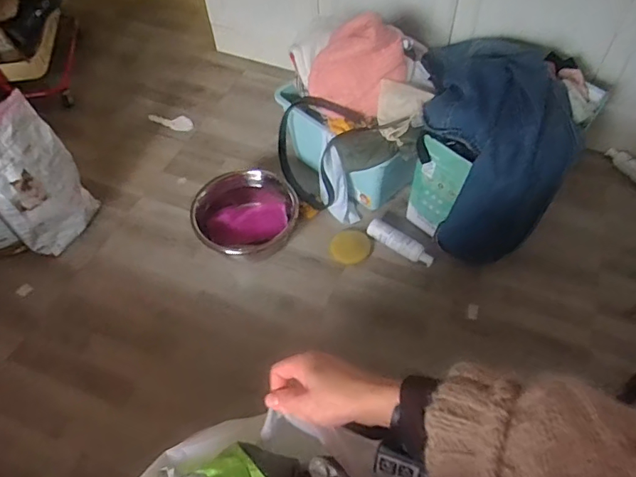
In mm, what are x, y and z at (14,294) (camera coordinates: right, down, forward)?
(-707, 133, 1212)

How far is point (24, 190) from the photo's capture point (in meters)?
1.114

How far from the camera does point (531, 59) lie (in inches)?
41.34

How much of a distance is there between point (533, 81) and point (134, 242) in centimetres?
100.7

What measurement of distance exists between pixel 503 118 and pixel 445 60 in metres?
0.407

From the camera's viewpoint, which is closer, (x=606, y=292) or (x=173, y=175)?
(x=606, y=292)

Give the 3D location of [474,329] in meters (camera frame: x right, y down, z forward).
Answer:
(0.361, 0.208, 1.106)

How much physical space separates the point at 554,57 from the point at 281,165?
0.722 m

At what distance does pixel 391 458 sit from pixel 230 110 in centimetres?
127.2

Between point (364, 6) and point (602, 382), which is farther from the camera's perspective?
point (364, 6)

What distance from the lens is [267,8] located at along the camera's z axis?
1499 mm

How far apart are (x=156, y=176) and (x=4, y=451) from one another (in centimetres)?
74.5

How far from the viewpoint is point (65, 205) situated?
3.993 ft

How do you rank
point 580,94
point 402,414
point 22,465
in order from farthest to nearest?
point 580,94 → point 22,465 → point 402,414

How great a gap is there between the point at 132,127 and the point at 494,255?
3.661 ft

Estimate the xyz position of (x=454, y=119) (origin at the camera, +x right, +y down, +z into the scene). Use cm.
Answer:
(28.5, -24.6, 100.7)

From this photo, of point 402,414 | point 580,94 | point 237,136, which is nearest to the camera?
point 402,414

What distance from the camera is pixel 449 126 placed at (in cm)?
100.8

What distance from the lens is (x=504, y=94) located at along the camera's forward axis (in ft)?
3.270

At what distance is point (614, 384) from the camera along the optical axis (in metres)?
0.975

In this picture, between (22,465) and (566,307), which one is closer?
(22,465)

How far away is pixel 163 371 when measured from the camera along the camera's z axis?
105.4 cm

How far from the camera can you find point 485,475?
0.341m
